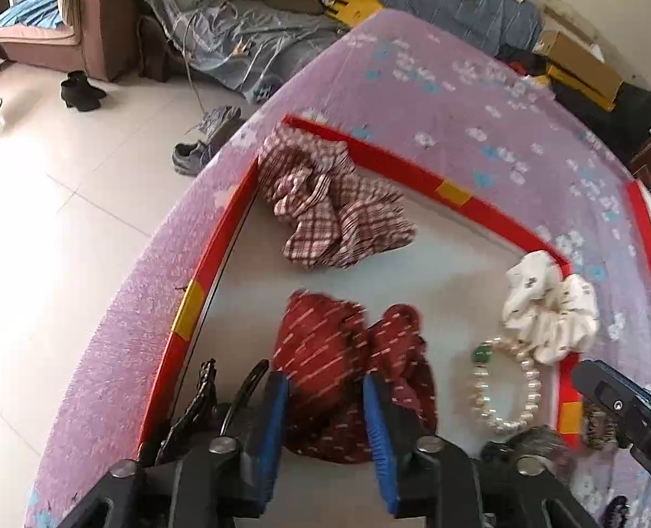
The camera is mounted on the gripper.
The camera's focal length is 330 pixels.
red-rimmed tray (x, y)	(217, 254)
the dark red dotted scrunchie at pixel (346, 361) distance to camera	127 mm
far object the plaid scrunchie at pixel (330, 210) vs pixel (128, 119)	pixel (128, 119)
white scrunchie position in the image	(549, 308)
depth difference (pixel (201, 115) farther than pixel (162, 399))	1127 mm
